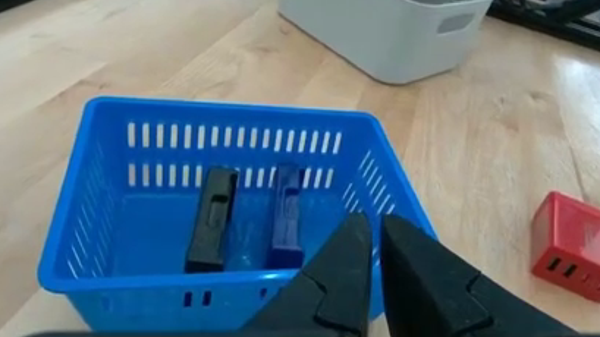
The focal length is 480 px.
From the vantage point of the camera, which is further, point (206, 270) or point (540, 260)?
point (540, 260)

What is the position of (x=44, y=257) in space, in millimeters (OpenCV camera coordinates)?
(-85, 30, 165)

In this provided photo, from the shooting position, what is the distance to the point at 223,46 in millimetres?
434

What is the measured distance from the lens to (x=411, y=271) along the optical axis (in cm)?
7.8

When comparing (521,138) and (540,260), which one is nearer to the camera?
(540,260)

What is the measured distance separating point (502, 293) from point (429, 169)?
11.33 inches

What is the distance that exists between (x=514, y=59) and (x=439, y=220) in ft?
1.08

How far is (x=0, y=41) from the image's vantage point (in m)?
0.37

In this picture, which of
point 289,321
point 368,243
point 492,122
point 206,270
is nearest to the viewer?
point 289,321

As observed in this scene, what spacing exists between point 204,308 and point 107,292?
0.04 meters

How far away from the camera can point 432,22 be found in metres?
0.39

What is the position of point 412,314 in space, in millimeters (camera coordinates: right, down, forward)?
(19, 24, 79)

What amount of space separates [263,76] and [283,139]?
148 millimetres

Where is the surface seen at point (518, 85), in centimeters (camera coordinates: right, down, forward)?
(23.4, -8.8, 49.0)

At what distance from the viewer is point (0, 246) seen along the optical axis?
0.777 ft

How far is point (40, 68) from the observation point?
0.35 metres

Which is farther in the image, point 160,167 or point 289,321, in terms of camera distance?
point 160,167

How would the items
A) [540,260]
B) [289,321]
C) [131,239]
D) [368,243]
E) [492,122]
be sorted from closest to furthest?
[289,321] → [368,243] → [131,239] → [540,260] → [492,122]

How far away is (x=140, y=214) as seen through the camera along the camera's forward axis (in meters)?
0.26

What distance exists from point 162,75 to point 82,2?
14.3 cm

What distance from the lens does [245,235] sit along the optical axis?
26.3 centimetres

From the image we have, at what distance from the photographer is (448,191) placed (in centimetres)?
33.1

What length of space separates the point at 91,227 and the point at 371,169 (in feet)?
0.47
